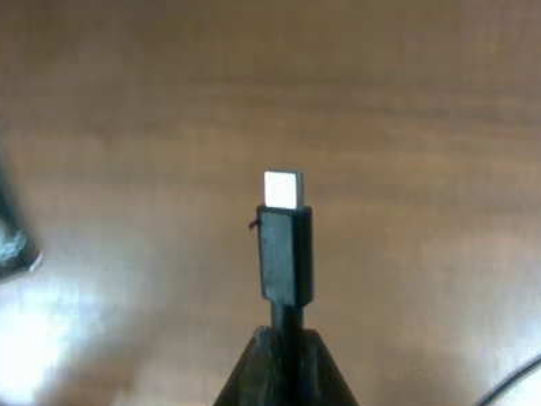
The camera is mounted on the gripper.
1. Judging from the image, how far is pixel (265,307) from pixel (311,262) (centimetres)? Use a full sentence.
The distance from pixel (265,307) to pixel (311,262) is 32.5 centimetres.
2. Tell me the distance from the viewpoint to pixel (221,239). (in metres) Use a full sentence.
Pixel (221,239) lies at roughly 0.412 metres from the camera.
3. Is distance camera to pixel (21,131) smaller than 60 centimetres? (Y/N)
Y
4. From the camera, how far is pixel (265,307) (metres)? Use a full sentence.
Pixel (265,307) has a depth from the camera of 0.406 metres.
